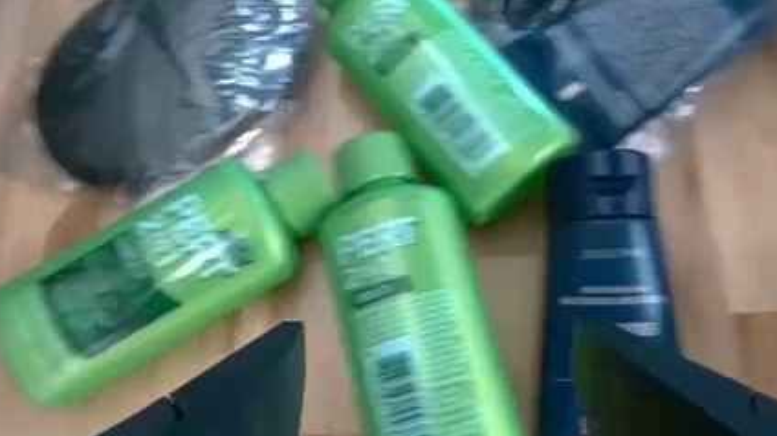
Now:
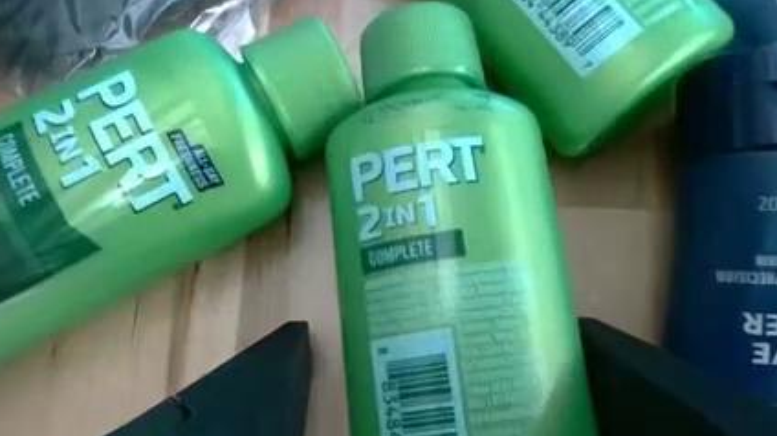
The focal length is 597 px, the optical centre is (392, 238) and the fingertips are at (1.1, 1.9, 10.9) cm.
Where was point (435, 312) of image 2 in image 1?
[399, 326]
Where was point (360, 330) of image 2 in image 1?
[355, 343]
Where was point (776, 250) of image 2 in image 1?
[594, 282]
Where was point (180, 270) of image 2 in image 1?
[229, 314]
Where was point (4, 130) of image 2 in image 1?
[120, 235]
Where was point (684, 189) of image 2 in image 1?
[552, 243]
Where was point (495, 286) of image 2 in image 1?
[434, 306]
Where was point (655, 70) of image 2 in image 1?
[520, 170]
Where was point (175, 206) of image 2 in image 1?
[225, 276]
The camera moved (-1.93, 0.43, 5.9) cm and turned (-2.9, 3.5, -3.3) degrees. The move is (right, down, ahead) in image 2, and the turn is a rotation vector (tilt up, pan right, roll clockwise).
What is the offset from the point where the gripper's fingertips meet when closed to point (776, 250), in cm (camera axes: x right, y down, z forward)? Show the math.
Same point in image 1: (594, 282)
Lens distortion: small
With the camera's turn undone = (594, 282) rotated by (2.9, -3.5, 3.3) degrees = (552, 261)
Parallax in x = 552 - 776 = -224 px
Pixels from centre = 552 - 392 = 160 px
Depth = (focal length × move right - pixels from centre × move ahead) / parallax = (597 × (-1.93) - 160 × 5.9) / (-224) = (-1152.21 - 944) / (-224) = -2096.21 / (-224) = 9.4 cm
Right of the camera = (x - centre x) × depth / focal length = (776 - 392) × 9.4 / 597 = 6.0 cm
Down from the camera = (y - centre y) × depth / focal length = (250 - 238) × 9.4 / 597 = 0.2 cm
Offset = (right, down, depth) - fingertips = (6.0, 0.2, 9.4) - (1.1, 1.9, 10.9) = (4.9, -1.7, -1.5) cm
Is that point where the fingertips would close? no
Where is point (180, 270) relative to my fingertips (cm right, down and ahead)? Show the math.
Same point in image 1: (229, 314)
Lens distortion: small
With the camera's turn undone = (229, 314) rotated by (2.9, -3.5, 3.3) degrees = (187, 274)
Parallax in x = 187 - 180 = 7 px, too small to triangulate
Depth ≈ 10.8 cm
Right of the camera = (x - centre x) × depth / focal length = (180 - 392) × 10.8 / 597 = -3.8 cm
Down from the camera = (y - centre y) × depth / focal length = (270 - 238) × 10.8 / 597 = 0.6 cm
Offset = (right, down, depth) - fingertips = (-3.8, 0.6, 10.8) - (1.1, 1.9, 10.9) = (-4.9, -1.3, -0.1) cm
Is that point where the fingertips would close? maybe
